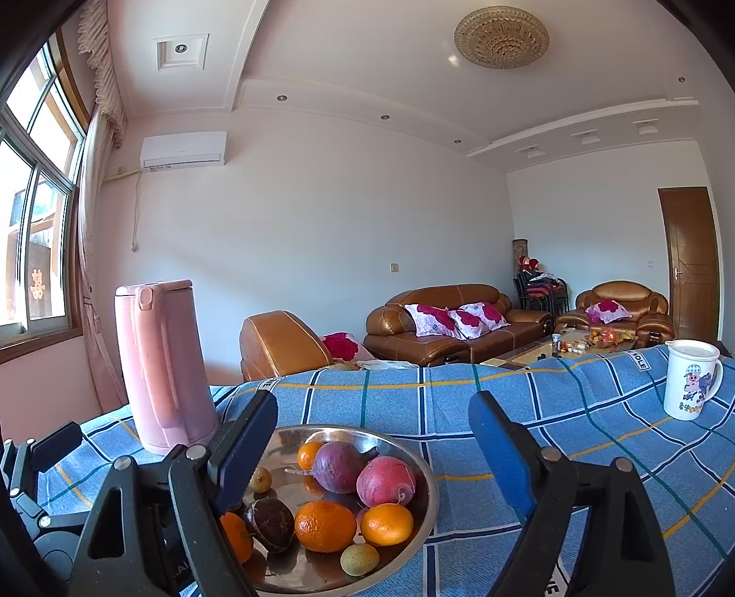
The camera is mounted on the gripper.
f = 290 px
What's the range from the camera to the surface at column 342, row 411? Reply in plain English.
0.4 m.

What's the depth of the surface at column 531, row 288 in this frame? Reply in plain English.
Its depth is about 3.5 m.

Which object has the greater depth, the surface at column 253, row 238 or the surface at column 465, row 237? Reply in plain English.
The surface at column 465, row 237, by depth.

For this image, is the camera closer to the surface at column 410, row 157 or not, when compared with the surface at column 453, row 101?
No.

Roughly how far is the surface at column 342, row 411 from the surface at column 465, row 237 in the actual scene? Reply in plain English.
Somewhere around 3.6 m.

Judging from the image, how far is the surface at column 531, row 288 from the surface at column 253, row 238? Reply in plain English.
My estimate is 3.5 m.

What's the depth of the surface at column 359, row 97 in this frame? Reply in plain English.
Close to 2.4 m.

